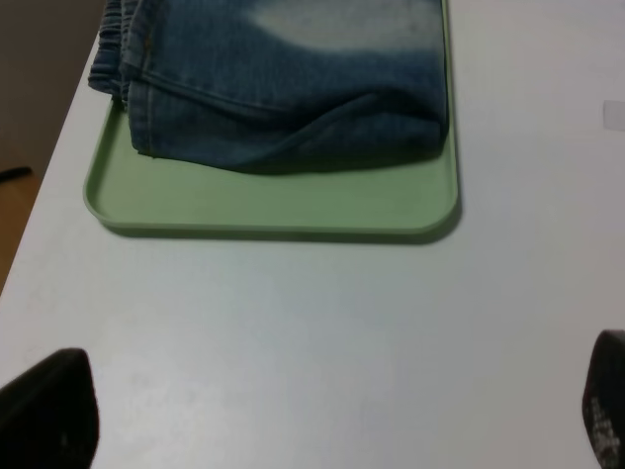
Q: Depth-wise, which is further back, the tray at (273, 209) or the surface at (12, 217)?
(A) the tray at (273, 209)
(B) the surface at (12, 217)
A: (B) the surface at (12, 217)
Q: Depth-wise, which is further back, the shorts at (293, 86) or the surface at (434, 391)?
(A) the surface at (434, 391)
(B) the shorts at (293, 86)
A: (B) the shorts at (293, 86)
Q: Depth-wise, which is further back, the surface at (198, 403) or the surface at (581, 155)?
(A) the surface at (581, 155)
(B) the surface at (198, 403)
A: (A) the surface at (581, 155)
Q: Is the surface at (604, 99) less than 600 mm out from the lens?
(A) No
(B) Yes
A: (B) Yes
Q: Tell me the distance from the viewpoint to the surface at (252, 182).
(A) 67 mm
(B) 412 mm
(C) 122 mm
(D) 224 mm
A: (B) 412 mm
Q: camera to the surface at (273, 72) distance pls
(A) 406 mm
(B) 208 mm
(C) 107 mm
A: (A) 406 mm
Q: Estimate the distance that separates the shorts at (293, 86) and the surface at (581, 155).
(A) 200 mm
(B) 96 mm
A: (A) 200 mm
